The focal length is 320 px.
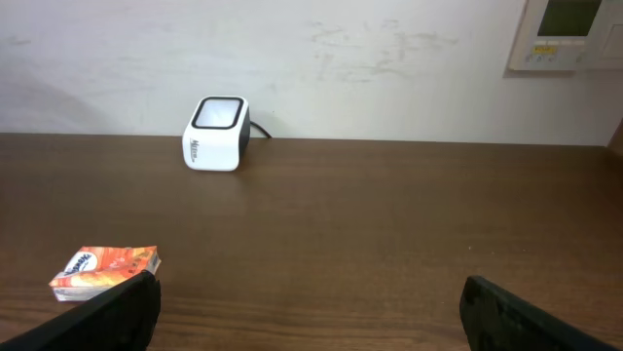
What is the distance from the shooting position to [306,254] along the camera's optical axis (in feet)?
1.128

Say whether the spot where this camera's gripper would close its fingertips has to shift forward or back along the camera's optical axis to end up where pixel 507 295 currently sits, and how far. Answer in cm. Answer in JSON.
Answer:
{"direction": "back", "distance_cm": 1.8}

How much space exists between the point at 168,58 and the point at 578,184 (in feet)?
2.343

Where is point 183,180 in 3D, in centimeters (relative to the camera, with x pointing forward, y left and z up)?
(48.3, 19.2, -1.0)

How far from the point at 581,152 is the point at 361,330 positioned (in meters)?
0.598

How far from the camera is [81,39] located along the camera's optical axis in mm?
558

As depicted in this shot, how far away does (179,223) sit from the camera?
391mm

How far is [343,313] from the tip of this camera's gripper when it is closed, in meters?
0.208

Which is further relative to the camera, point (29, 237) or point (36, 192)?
point (36, 192)

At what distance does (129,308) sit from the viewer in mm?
80

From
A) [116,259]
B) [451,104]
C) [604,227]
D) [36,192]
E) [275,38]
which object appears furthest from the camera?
[451,104]

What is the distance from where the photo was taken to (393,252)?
35.0 cm

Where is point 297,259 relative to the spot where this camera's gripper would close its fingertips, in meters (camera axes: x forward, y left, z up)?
(0.243, 0.012, -0.056)

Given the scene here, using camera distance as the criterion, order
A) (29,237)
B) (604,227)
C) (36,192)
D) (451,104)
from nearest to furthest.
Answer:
(29,237) < (604,227) < (36,192) < (451,104)

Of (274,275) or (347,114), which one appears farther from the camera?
(347,114)

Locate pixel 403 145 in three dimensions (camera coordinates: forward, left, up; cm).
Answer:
(60.7, -18.2, 5.5)

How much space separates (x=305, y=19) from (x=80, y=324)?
0.550 m

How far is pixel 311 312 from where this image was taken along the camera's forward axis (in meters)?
0.281

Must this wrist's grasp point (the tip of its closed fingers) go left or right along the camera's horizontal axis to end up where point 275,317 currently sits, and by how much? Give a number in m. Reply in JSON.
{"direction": "left", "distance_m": 0.028}

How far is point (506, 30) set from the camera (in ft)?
1.719

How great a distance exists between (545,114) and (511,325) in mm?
675

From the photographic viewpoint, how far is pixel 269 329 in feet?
0.873

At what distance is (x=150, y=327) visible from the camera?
0.090 meters

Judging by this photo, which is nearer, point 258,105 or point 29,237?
point 29,237

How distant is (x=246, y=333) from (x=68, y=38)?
1.997 feet

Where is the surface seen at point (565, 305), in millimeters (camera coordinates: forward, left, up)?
(289, -237, -121)

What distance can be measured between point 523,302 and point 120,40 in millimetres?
674
